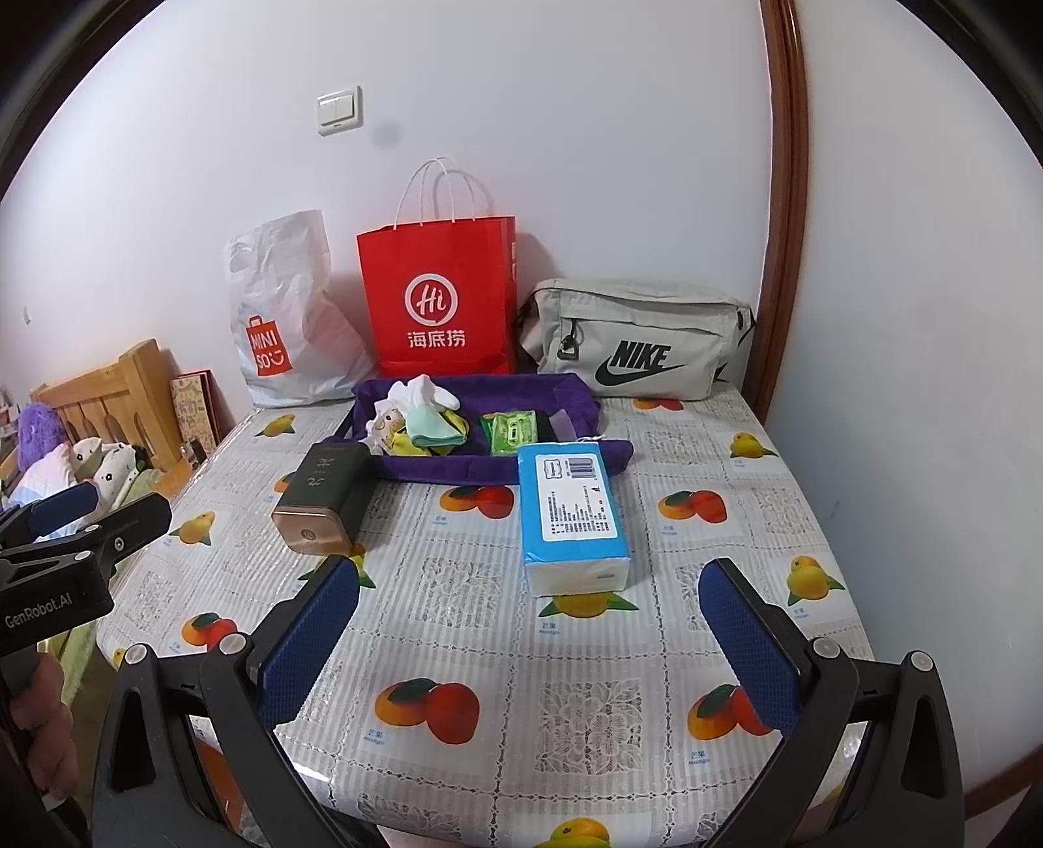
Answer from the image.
A case fits the white plastic bag at (298, 348) snugly. Would there be room to spare if the blue tissue pack were put in it instead?
Options: no | yes
yes
If a camera's view just spans the blue tissue pack, would the grey Nike pouch at that same distance fit inside it too?
Options: no | yes
no
If this image were a map with north pointing up, which of the blue tissue pack or the grey Nike pouch would lie further north?
Options: the blue tissue pack | the grey Nike pouch
the grey Nike pouch
Reading the image line by line, starting at the top like a page of text, which of the blue tissue pack or the grey Nike pouch comes earlier?
Options: the grey Nike pouch | the blue tissue pack
the grey Nike pouch
